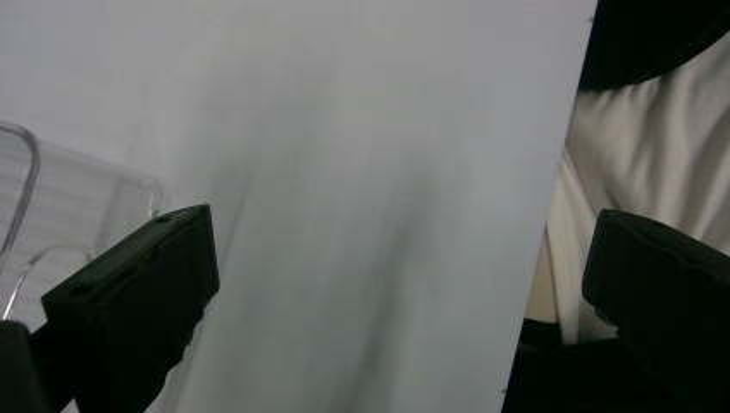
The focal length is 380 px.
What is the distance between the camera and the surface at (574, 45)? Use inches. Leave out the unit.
8.0
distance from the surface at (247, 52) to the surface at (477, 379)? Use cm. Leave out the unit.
20.5
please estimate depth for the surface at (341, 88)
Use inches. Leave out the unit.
7.7
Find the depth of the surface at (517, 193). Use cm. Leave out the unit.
19.4
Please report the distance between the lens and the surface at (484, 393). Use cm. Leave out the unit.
18.4
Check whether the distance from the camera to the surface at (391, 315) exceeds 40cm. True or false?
False.
